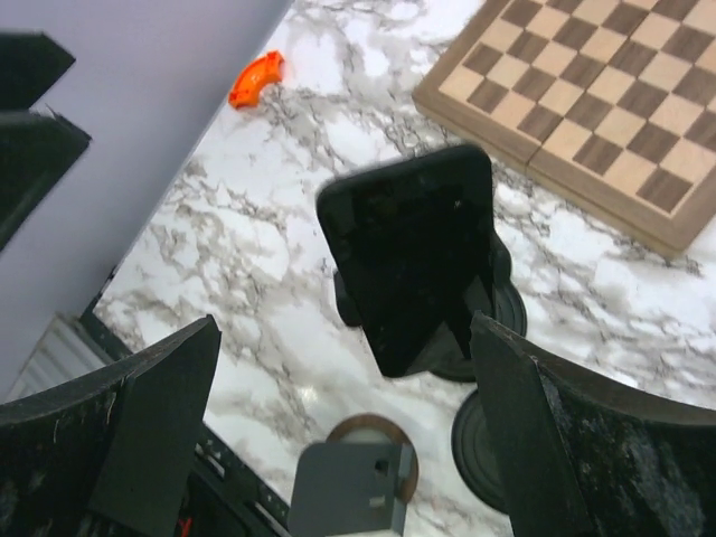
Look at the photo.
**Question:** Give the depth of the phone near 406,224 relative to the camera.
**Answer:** I'd estimate 0.195 metres.

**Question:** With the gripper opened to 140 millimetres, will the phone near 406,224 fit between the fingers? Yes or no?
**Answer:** yes

